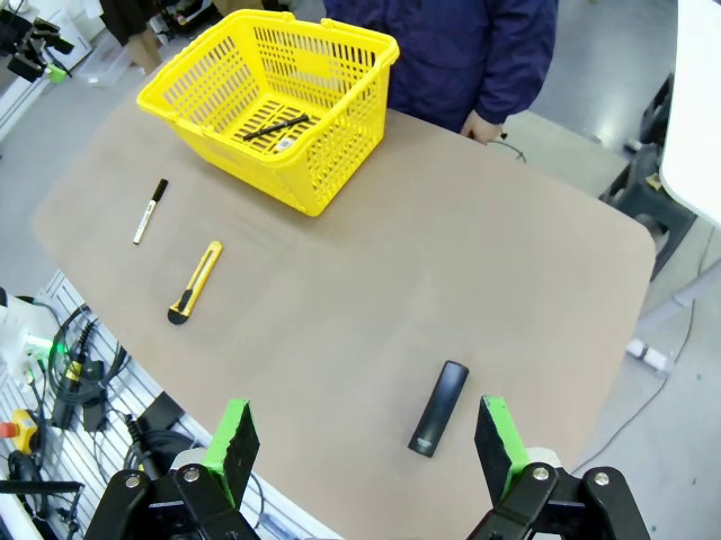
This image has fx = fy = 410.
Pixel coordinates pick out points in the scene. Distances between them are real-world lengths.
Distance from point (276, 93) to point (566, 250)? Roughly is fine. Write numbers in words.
Fifty-nine centimetres
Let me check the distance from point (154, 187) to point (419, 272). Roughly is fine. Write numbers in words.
Fifty-three centimetres
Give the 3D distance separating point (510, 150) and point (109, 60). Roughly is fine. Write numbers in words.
Two hundred eighty-eight centimetres
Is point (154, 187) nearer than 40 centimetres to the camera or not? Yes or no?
No
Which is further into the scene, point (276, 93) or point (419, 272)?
Point (276, 93)
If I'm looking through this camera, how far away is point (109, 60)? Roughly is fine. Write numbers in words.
Two hundred thirty-six centimetres
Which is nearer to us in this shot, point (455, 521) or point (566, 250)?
Point (455, 521)
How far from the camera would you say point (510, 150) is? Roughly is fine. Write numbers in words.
One hundred seventy-one centimetres
